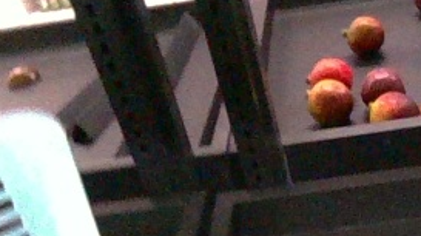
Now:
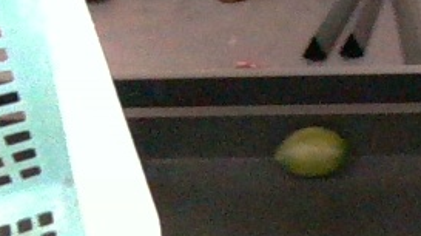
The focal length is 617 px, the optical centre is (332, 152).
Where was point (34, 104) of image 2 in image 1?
out of view
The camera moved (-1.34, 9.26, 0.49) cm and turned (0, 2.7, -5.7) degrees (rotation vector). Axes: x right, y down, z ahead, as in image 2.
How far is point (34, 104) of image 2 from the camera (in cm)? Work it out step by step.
In image 1: out of view, so can't triangulate
Depth by eye ≈ 38.8 cm
